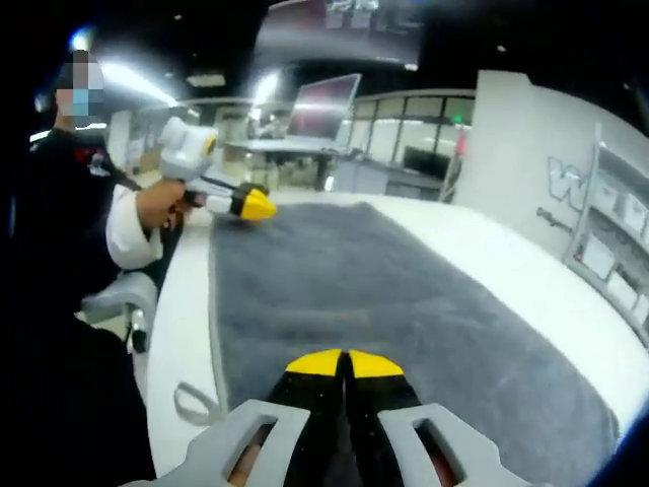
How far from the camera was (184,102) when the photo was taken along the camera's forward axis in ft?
9.180

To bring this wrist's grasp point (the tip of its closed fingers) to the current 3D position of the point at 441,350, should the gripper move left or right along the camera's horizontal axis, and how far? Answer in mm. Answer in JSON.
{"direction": "right", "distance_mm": 78}

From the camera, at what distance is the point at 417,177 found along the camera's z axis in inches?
87.20

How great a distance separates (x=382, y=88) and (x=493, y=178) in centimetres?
307.3

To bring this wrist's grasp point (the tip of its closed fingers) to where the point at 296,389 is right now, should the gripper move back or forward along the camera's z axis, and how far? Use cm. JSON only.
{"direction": "back", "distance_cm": 6.2}

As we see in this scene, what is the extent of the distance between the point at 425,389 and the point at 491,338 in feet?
0.363

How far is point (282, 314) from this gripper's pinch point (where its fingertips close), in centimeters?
7.3

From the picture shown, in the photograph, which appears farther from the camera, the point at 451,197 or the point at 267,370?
the point at 451,197

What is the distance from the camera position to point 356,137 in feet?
15.201

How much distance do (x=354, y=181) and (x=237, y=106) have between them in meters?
3.315

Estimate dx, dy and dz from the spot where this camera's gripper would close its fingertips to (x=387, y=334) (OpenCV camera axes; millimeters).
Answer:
(30, 13, 41)

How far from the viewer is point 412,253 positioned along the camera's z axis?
0.321m

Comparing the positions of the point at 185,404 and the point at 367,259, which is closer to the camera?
the point at 185,404

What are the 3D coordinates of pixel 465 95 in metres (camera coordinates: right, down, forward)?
(2.087, -2.572, 2.345)

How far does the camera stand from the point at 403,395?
0.204ft

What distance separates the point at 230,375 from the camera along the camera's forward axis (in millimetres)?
111

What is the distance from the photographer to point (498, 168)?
6.206 feet

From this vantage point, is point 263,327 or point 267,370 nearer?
point 267,370

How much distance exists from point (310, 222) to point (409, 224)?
22.9 centimetres

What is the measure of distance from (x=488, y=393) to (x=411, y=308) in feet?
0.382

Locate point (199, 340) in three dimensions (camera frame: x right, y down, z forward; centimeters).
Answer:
(-10.6, 6.7, 12.9)

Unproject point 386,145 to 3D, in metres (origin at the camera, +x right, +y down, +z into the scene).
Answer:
(1.017, -2.256, 4.050)

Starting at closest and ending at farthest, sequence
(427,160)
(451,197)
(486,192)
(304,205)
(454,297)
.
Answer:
1. (454,297)
2. (304,205)
3. (486,192)
4. (451,197)
5. (427,160)

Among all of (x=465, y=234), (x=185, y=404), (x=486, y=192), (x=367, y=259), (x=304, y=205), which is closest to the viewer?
(x=185, y=404)

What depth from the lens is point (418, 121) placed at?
3.309 meters

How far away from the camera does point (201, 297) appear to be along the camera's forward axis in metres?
0.168

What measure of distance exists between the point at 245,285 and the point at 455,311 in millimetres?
222
